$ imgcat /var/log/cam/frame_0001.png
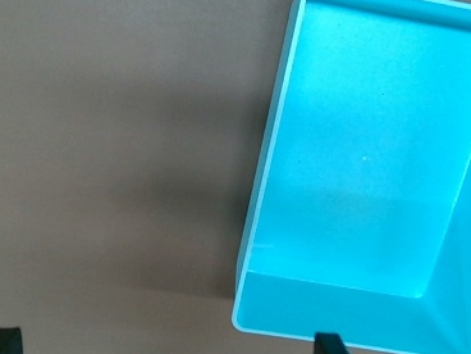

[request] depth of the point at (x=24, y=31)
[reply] 47.0 cm.
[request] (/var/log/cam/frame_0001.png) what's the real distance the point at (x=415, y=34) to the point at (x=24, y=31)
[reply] 38.5 cm.
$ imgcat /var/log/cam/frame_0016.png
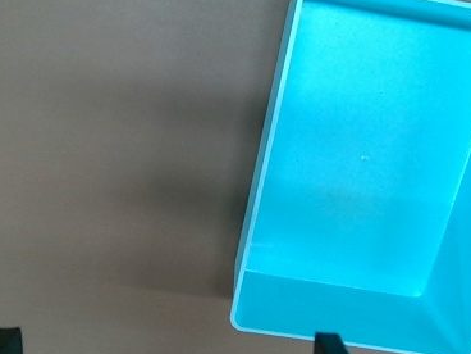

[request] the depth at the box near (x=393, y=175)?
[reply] 54.0 cm.
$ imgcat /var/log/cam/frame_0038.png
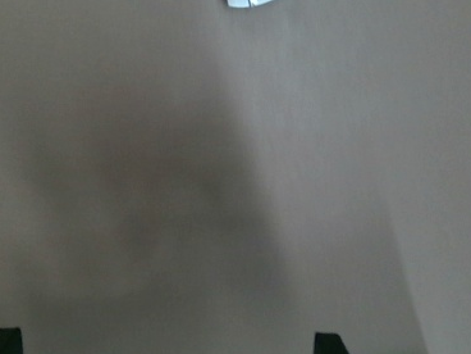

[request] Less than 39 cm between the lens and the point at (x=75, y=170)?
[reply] Yes.
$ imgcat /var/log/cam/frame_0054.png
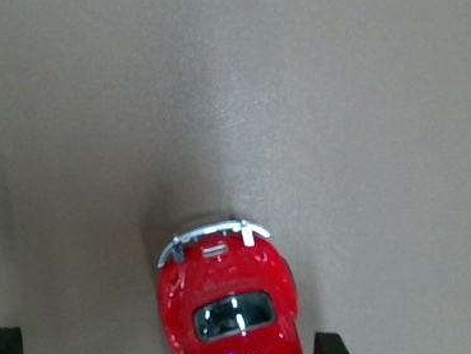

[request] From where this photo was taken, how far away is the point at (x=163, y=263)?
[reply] 17.1 cm.
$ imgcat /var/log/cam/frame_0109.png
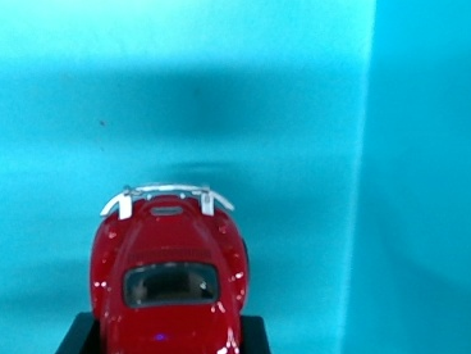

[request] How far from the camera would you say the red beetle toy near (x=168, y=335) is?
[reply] 11.9 cm.
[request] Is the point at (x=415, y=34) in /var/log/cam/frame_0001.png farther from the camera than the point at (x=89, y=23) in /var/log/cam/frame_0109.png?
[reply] Yes.
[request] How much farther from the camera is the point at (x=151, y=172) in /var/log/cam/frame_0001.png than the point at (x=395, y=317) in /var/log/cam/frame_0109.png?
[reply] 32.1 cm.
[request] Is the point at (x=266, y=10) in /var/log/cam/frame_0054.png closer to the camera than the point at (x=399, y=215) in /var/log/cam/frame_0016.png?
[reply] Yes.
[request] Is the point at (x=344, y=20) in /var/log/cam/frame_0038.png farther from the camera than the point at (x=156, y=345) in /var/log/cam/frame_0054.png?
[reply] Yes.
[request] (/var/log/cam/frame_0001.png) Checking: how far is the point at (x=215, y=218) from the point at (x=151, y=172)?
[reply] 8.6 cm.
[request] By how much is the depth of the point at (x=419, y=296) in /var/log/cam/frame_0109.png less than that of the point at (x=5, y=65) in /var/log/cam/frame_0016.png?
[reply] 29.4 cm.
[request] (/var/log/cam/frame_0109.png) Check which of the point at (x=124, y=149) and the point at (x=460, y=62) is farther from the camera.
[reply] The point at (x=124, y=149).
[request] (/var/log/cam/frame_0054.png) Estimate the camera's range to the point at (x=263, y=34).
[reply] 17.8 cm.
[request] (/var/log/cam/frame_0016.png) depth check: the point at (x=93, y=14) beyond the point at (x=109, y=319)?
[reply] No.
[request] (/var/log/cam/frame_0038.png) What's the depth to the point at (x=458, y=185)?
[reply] 29.2 cm.
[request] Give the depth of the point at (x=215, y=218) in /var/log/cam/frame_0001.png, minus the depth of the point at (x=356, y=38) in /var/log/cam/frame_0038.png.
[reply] 27.0 cm.
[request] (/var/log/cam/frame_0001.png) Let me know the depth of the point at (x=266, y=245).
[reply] 55.7 cm.
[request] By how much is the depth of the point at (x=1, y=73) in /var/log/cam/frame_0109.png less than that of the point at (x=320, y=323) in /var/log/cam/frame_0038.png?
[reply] 12.2 cm.
